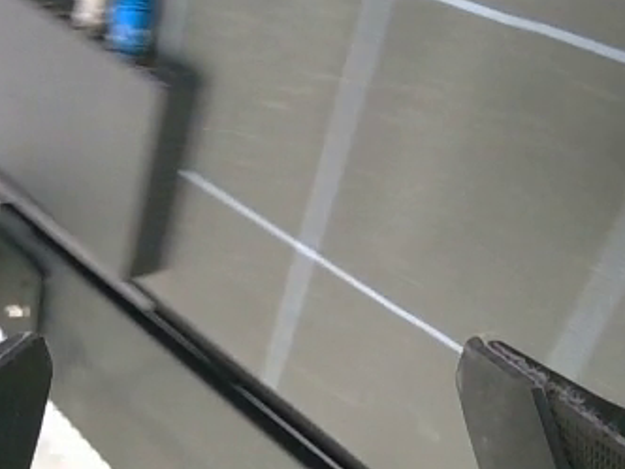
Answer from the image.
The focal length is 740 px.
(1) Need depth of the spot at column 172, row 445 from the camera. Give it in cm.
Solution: 38.5
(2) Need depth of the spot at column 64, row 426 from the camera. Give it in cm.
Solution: 45.9
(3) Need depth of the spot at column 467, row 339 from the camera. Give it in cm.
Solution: 25.8
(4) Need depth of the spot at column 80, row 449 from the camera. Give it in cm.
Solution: 45.1
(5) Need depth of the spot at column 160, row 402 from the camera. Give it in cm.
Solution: 38.4
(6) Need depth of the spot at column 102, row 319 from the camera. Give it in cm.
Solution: 40.7
